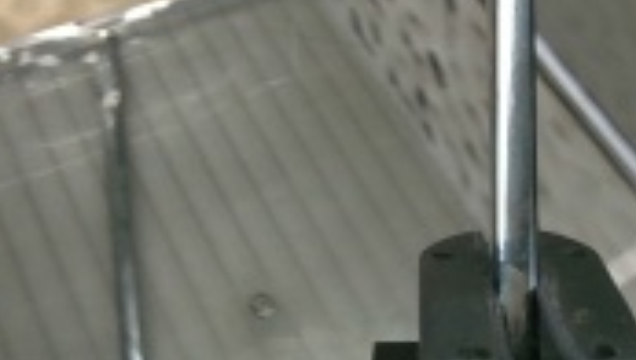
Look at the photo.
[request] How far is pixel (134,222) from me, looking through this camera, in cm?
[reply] 25.0 cm.
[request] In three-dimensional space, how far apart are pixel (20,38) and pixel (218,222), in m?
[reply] 0.099 m.
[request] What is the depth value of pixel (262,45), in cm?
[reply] 28.9 cm.
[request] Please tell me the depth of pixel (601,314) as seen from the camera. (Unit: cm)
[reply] 8.2 cm.
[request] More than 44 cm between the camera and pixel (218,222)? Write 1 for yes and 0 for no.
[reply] 0
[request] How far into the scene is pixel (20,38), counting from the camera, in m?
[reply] 0.289 m.
